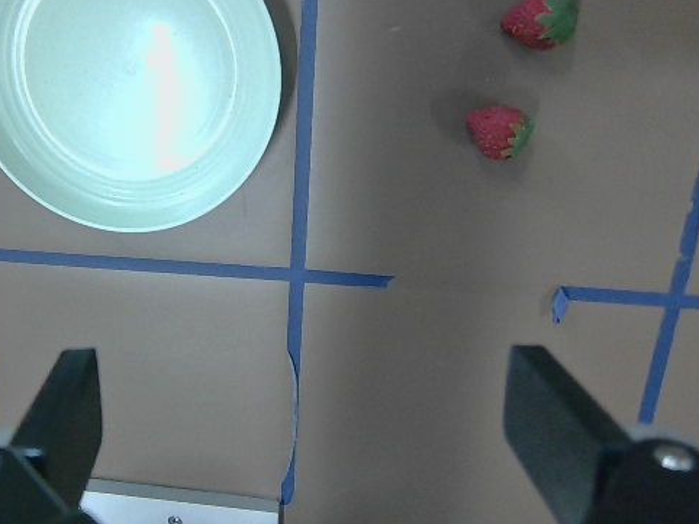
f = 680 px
The plate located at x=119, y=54: still ahead of the fingertips after they advance 19 cm in the direction they face? (yes/no)
yes
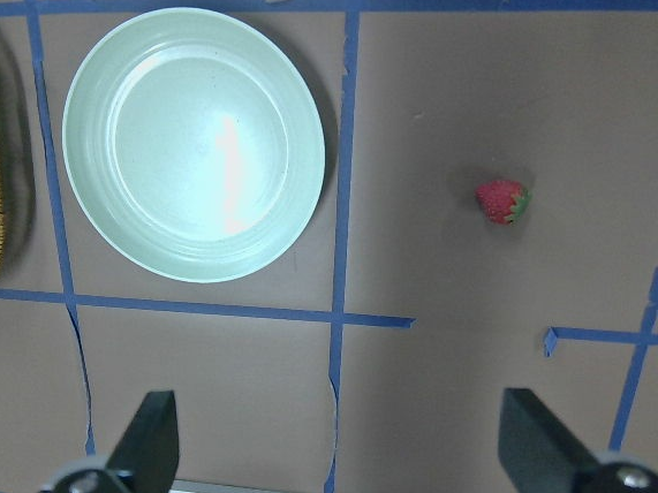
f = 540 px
The strawberry: still ahead of the fingertips after they advance 9 cm in the direction they face? (yes/no)
yes
